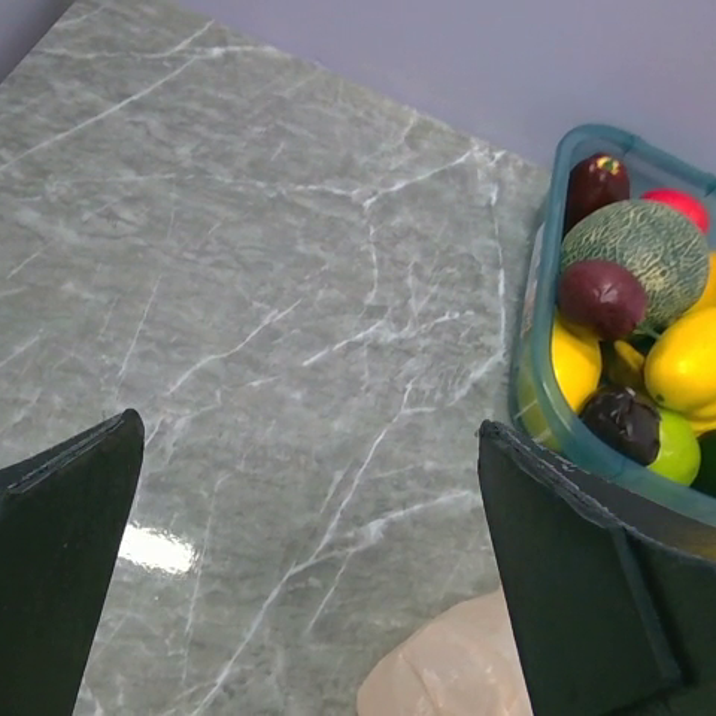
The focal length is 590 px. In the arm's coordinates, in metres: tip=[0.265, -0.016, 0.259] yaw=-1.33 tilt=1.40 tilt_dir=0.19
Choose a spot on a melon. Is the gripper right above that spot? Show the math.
Melon: at (655, 254)
Spot straight below the gripper: (196, 576)
Error right in the picture ≈ 0.300 m
Error up in the picture ≈ 0.233 m
Picture right, in the arm's axes = (cos(yaw), sin(yaw)) = (cos(-1.33), sin(-1.33)) = (0.238, -0.971)
Picture up, in the arm's axes = (-sin(yaw), cos(yaw)) = (0.971, 0.238)
Move = error right × picture right + error up × picture up = 0.300 × (0.238, -0.971) + 0.233 × (0.971, 0.238) = (0.298, -0.236) m
Target = tip + move = (0.265, -0.016) + (0.298, -0.236) = (0.563, -0.252) m
Length of the move = √(0.298² + (-0.236)²) = 0.380 m
Lined up (within 0.02 m)? 0.380 ≥ 0.02, so no
